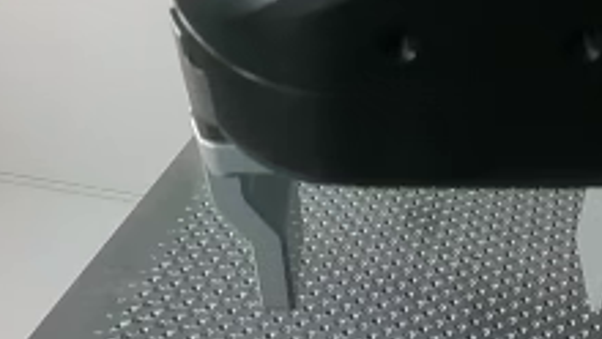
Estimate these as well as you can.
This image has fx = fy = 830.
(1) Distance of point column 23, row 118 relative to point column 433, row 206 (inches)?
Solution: 54.6in
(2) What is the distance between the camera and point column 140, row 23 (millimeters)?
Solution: 1736mm
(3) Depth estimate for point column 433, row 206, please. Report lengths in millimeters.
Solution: 821mm
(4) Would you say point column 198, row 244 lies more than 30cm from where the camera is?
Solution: yes
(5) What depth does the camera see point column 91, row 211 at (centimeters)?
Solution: 200.7cm
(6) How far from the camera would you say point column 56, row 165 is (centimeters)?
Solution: 203.4cm
